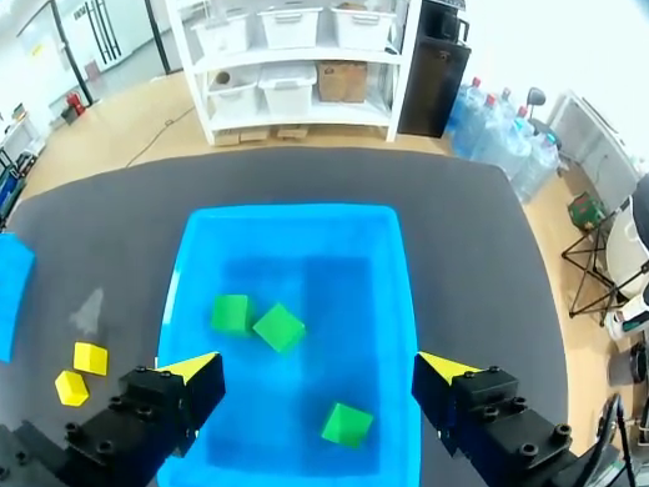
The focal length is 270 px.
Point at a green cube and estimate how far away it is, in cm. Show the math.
Position in the image: (282, 330)
Opposite edges: (266, 314), (295, 343)
Size in the image = √((295 - 266)² + (343 - 314)²) = 41 px
True size ≈ 3.2 cm
Distance = focal length · true size / size in the image = 270 · 3.2 / 41 = 21.1 cm
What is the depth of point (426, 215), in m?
0.291
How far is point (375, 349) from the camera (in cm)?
21.8
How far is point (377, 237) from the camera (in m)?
0.223
